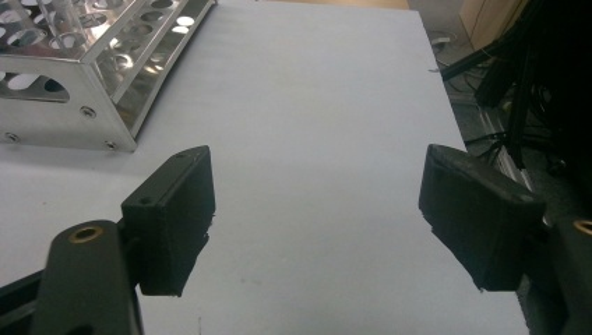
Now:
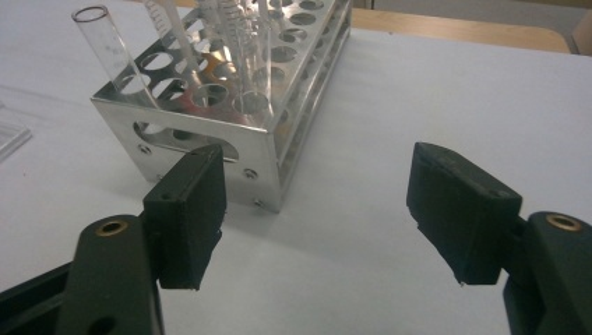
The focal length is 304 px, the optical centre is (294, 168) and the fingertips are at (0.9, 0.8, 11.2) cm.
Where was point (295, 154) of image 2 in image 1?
[146, 100]
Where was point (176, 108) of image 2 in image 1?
out of view
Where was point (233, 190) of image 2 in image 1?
[83, 135]
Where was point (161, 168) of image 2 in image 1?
[11, 123]
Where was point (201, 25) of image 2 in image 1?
out of view
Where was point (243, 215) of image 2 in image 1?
[99, 158]
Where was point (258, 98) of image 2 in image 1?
[76, 37]
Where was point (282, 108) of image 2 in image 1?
[107, 46]
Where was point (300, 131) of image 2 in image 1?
[151, 80]
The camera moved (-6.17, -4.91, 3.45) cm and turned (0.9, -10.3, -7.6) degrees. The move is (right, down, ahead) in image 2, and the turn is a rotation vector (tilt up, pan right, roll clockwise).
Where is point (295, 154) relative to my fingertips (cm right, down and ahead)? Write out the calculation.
In image 1: (146, 100)
Lens distortion: small
With the camera's turn undone = (146, 100) rotated by (-0.9, 10.3, 7.6) degrees = (218, 95)
Disparity in x = 218 − 295 = -77 px
Pixels from centre = 218 − 294 = -76 px
Depth = (focal length × move right − pixels from centre × move ahead) ÷ disparity = (304 × (-6.17) − (-76) × 3.45) ÷ (-77) = (-1875.68 − (-262.2)) ÷ (-77) = -1613.48 ÷ (-77) = 21.0 cm
Right of the camera = (x − centre x) × depth ÷ focal length = (295 − 294) × 21.0 ÷ 304 = 0.1 cm
Down from the camera = (y − centre y) × depth ÷ focal length = (154 − 168) × 21.0 ÷ 304 = -1.0 cm
From the fingertips = (right, down, depth) − fingertips = (0.1, -1.0, 21.0) − (0.9, 0.8, 11.2) = (-0.8, -1.8, 9.8) cm
Between the fingers? no
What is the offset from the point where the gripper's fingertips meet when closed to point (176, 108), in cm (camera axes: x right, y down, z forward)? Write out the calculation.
In image 1: out of view, so can't triangulate
Estimated depth ≈ 15.3 cm
Right of the camera = (x − centre x) × depth ÷ focal length = (176 − 294) × 15.3 ÷ 304 = -5.9 cm
Down from the camera = (y − centre y) × depth ÷ focal length = (108 − 168) × 15.3 ÷ 304 = -3.0 cm
From the fingertips = (right, down, depth) − fingertips = (-5.9, -3.0, 15.3) − (0.9, 0.8, 11.2) = (-6.8, -3.8, 4.1) cm
Between the fingers? no
